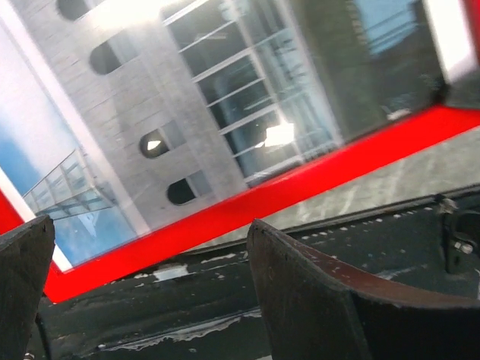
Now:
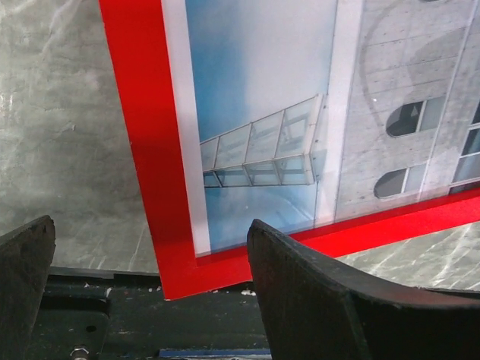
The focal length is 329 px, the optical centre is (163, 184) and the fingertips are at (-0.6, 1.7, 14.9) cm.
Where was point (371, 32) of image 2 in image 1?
[82, 103]
